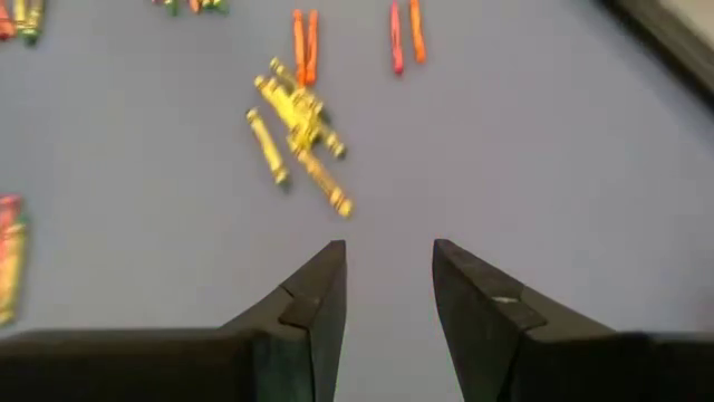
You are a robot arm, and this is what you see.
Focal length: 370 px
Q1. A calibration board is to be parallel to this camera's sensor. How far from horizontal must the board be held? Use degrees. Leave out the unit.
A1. 21

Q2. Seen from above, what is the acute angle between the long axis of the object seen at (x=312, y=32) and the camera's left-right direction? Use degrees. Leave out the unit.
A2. 88

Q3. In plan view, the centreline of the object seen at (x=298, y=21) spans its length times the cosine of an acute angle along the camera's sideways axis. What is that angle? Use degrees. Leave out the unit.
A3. 84

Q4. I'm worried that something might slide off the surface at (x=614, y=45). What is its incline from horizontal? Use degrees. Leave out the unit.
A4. 0

